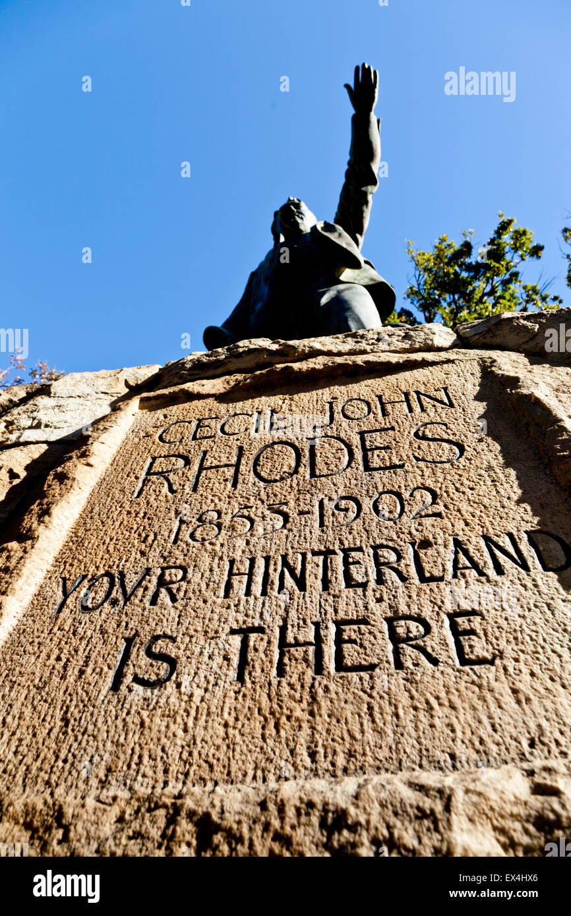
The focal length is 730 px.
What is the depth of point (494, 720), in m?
1.93
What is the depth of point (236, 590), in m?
2.33
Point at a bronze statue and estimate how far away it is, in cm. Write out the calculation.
Pixel: (319, 253)
Edge pixels: (283, 338), (377, 72)
Size in pixels = sqrt((377 - 283)**2 + (338 - 72)**2) = 282 px
Real size ~ 165.0 cm
Distance from the camera = focal length * real size / size in pixels = 730 * 165.0 / 282 = 427.1 cm
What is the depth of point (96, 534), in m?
2.66
